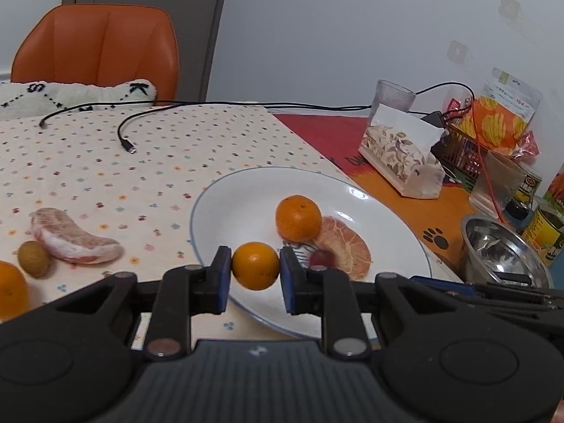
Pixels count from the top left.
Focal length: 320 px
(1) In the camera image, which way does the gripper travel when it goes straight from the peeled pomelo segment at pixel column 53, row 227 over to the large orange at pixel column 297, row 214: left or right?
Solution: right
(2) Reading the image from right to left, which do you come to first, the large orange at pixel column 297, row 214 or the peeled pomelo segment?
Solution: the large orange
